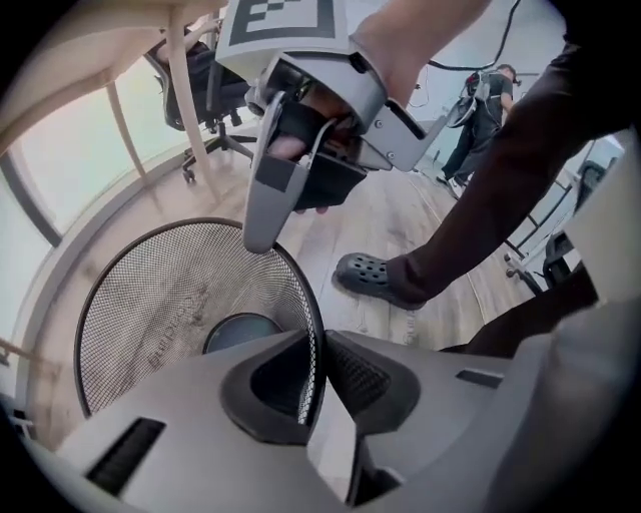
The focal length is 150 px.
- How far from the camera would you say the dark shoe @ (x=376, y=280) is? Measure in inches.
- I'd say 14.2 inches.
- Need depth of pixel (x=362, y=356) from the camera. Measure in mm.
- Approximately 66 millimetres.
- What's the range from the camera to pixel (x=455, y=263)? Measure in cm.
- 22.7 centimetres from the camera.
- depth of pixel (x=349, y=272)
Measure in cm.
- Close to 38.1 centimetres.
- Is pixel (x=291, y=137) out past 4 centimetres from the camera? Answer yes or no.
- yes
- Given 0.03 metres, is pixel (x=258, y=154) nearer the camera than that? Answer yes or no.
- no
